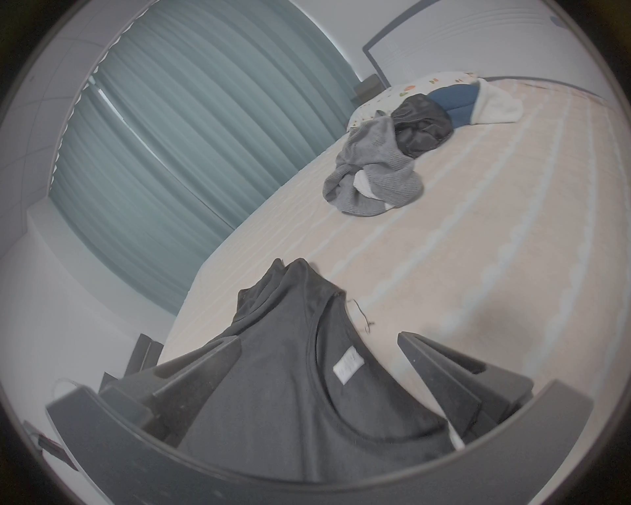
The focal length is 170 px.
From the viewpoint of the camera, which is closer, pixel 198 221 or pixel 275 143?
pixel 275 143

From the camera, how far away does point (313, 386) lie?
0.146 metres

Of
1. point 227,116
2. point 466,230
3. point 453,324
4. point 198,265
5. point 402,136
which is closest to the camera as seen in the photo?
point 453,324

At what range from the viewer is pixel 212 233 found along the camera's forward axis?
56.84 inches

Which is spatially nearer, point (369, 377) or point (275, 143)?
point (369, 377)

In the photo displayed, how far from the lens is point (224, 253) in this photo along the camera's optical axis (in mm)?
874

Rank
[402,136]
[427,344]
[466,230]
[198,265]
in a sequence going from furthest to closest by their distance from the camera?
[198,265], [402,136], [466,230], [427,344]

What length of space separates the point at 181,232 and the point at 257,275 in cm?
151.3

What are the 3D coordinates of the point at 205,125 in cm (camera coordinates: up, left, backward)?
(98.1, 84.7, -97.3)

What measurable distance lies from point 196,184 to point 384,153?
1.528 metres

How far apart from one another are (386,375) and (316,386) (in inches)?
2.82

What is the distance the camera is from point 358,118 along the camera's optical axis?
81.7cm

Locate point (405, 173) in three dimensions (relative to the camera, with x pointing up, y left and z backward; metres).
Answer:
(0.116, -0.132, -0.215)

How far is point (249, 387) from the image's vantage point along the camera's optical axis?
0.632 ft

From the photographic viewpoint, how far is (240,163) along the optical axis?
1.199 m

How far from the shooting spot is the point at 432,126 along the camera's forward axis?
10.00 inches

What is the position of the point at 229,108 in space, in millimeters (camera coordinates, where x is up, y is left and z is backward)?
(1094, 650, -950)

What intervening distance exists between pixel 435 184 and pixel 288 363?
1.074 feet

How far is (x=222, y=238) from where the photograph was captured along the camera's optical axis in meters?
1.499

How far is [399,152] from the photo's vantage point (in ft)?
0.727

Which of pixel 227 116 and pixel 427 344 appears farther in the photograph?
pixel 227 116

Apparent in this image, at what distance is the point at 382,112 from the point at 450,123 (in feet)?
0.561

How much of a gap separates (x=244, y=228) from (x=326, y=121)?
1072mm
